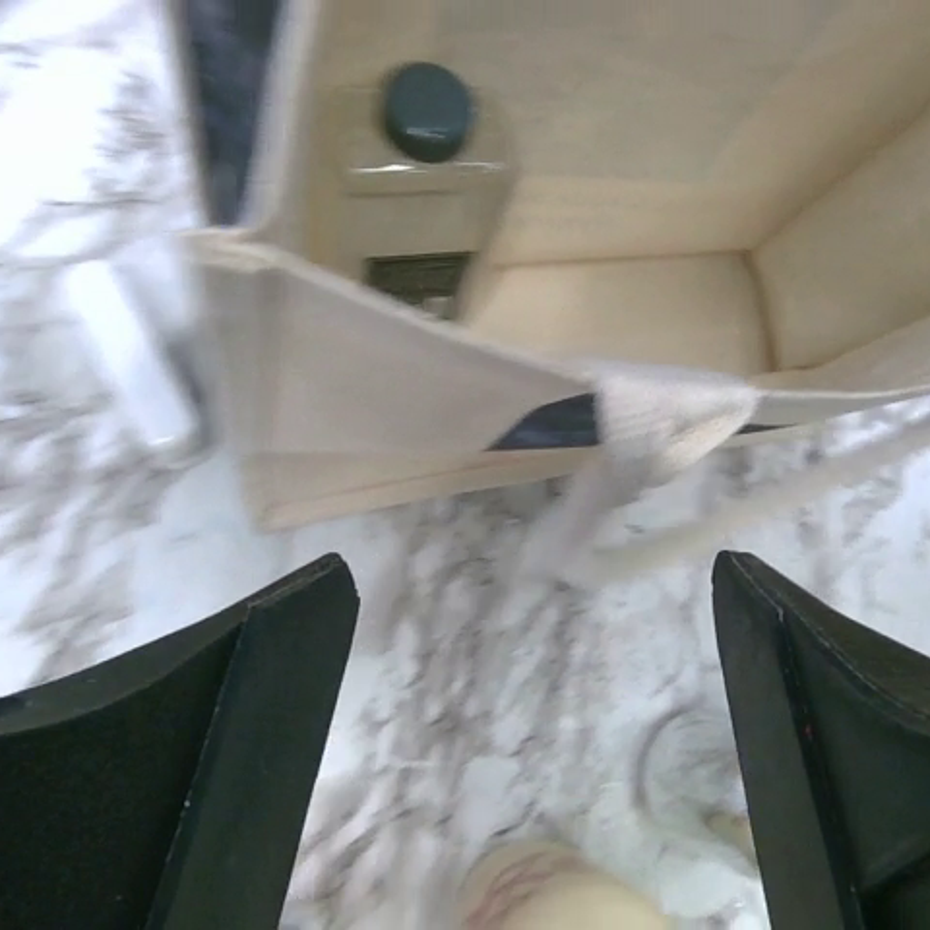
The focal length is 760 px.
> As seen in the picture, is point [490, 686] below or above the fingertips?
In the picture, point [490, 686] is below the fingertips.
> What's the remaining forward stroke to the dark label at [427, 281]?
It's 223 mm.
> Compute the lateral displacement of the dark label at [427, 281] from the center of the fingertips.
Just about 59 mm left.
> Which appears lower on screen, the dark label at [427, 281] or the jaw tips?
In the image, the jaw tips appear lower than the dark label at [427, 281].
